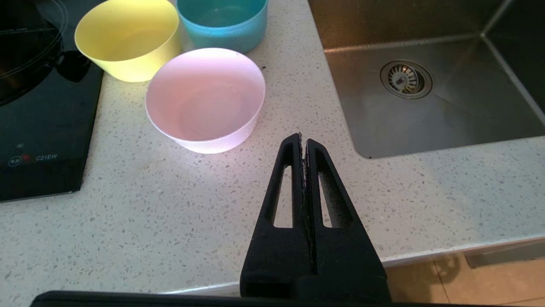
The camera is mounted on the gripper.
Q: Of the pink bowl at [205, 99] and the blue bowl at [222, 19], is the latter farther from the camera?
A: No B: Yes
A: B
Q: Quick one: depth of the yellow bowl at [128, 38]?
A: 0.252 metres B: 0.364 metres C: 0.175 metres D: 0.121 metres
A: B
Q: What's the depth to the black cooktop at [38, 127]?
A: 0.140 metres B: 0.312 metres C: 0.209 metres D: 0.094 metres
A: B
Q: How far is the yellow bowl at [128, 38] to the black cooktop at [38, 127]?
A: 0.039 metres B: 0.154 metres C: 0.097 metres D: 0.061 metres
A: B
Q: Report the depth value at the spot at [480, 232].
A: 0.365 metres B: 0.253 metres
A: B
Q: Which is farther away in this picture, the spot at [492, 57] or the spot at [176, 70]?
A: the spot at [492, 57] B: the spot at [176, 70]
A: A
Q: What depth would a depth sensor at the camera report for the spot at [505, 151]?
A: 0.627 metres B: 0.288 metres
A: B
